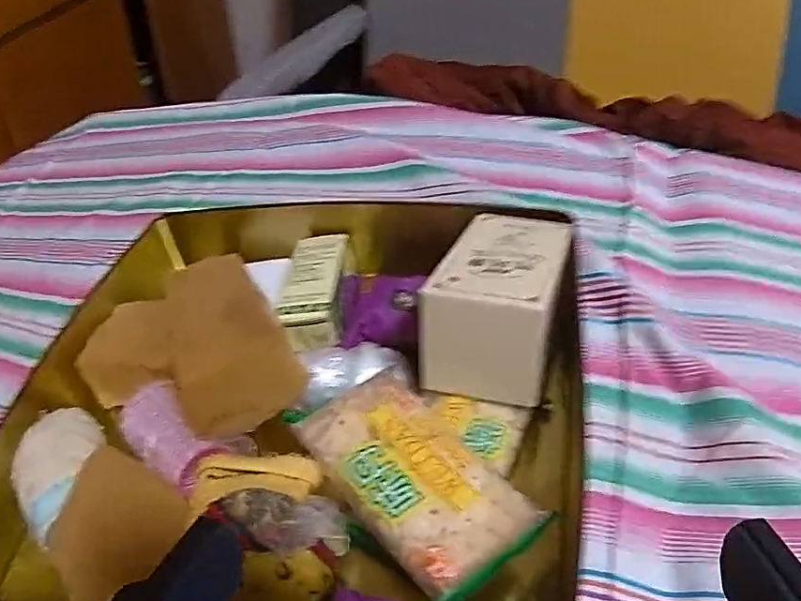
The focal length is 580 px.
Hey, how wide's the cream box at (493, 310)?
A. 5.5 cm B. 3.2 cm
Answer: A
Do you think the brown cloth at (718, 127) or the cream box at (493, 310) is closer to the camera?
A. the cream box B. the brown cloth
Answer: A
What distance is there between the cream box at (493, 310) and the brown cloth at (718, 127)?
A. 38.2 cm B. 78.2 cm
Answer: A
